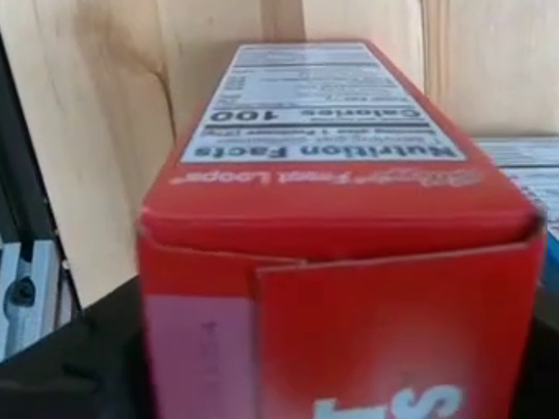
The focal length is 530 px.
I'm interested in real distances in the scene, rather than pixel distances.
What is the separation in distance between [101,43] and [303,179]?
12.9 centimetres

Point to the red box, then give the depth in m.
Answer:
(346, 232), 0.053 m

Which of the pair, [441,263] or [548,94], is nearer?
[441,263]

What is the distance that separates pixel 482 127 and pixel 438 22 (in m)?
0.038

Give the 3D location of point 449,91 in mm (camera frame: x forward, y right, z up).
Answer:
(171, 55, 39)

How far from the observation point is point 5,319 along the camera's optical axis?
189 millimetres

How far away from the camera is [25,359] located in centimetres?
6.4

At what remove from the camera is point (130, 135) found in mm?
177

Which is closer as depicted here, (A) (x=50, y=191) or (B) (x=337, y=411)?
(B) (x=337, y=411)

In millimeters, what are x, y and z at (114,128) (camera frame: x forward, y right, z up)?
(176, -55, 27)

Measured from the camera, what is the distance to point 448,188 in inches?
2.30

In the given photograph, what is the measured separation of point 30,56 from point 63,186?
4.5 cm

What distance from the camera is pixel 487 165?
6.5 centimetres

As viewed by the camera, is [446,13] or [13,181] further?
[13,181]

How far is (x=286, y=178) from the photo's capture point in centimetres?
6.1

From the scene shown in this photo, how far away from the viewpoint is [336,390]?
0.061m

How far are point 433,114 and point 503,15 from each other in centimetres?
10.0

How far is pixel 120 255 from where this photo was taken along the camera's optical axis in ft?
0.647
